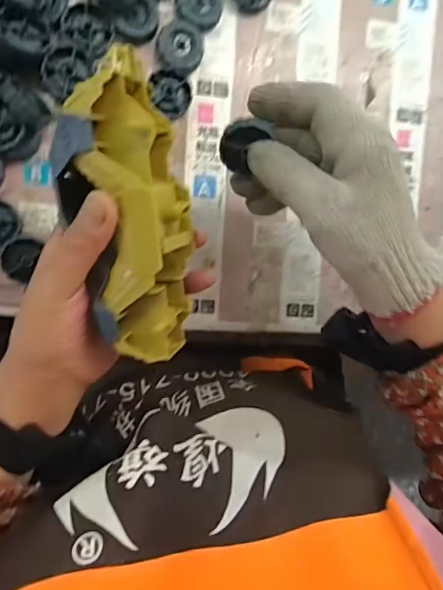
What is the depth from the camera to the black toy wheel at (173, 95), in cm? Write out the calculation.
Edges: (170, 71), (170, 120)
Actual size across the line of sight ≈ 4.1 cm
Size in the image = 120 − 71 = 49 px
Focal length ≈ 440 px
Depth = focal length × actual size ÷ size in the image = 440 × 4.1 ÷ 49 = 36.8 cm
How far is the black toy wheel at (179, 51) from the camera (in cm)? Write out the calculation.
Edges: (178, 20), (179, 75)
Actual size across the line of sight ≈ 4.6 cm
Size in the image = √((179 − 178)² + (75 − 20)²) = 55 px
Depth = focal length × actual size ÷ size in the image = 440 × 4.6 ÷ 55 = 36.8 cm
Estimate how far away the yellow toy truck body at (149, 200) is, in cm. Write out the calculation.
Edges: (96, 69), (169, 360)
Actual size across the line of sight ≈ 17.9 cm
Size in the image = √((169 − 96)² + (360 − 69)²) = 300 px
Depth = focal length × actual size ÷ size in the image = 440 × 17.9 ÷ 300 = 26.3 cm
